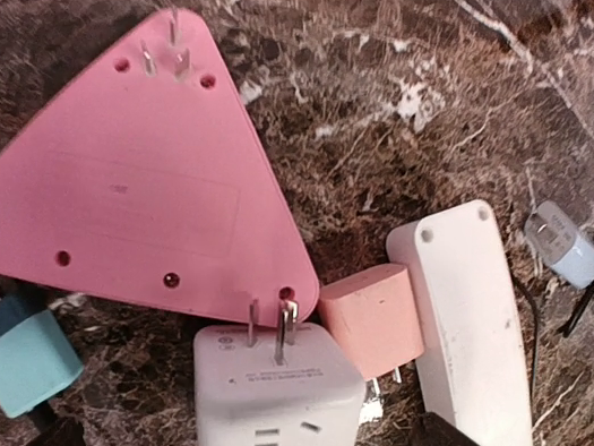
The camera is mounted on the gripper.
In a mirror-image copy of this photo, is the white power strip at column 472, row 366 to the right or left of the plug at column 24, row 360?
left
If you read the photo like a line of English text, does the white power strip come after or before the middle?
after
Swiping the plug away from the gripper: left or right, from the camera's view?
left
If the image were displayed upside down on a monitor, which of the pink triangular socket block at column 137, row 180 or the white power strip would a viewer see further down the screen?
the pink triangular socket block
